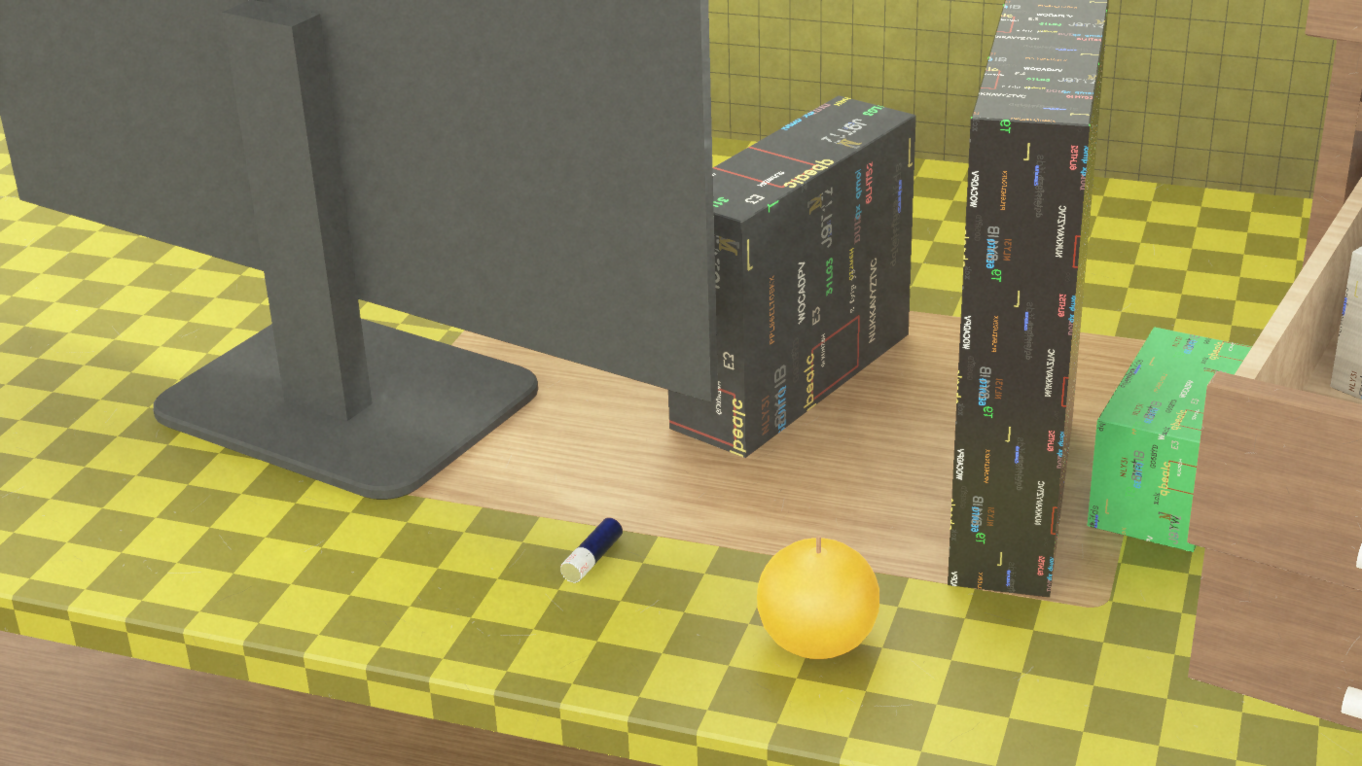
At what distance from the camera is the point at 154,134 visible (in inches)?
49.55

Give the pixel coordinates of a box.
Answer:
(1023, 291)

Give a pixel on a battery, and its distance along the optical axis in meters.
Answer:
(591, 550), 1.106 meters

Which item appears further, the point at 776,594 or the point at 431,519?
the point at 431,519

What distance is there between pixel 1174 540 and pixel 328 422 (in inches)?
21.24

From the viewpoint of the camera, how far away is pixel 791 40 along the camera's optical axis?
1.66m

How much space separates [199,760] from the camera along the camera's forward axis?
6.491 ft

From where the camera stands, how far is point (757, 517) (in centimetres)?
115.2

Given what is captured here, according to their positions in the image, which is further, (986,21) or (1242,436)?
(986,21)

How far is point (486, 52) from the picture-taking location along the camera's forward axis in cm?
107.0

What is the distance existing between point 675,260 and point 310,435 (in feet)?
1.00

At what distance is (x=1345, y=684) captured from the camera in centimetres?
80.2

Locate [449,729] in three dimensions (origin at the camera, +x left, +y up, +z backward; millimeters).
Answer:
(244, -366, -2008)

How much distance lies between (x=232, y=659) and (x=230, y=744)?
0.98m

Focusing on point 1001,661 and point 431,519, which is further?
point 431,519

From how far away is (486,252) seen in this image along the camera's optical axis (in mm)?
1142

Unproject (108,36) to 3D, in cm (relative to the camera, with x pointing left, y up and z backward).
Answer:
(37.3, 22.6, -123.8)

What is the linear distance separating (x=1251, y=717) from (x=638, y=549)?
0.36m

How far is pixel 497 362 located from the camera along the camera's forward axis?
1.30m
